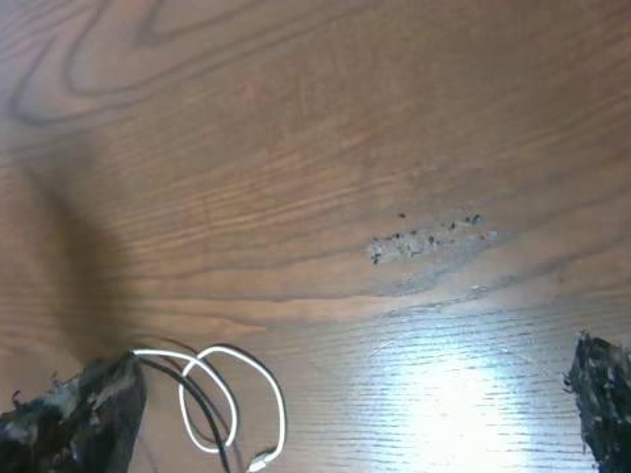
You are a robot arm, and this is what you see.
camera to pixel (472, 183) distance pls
Approximately 23.9 cm
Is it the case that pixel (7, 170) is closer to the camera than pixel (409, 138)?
Nope
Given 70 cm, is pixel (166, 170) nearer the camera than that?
Yep
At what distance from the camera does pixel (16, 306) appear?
Approximately 50.3 cm
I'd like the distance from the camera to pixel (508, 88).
Approximately 22.3 cm
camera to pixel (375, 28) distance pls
Approximately 25.3 cm
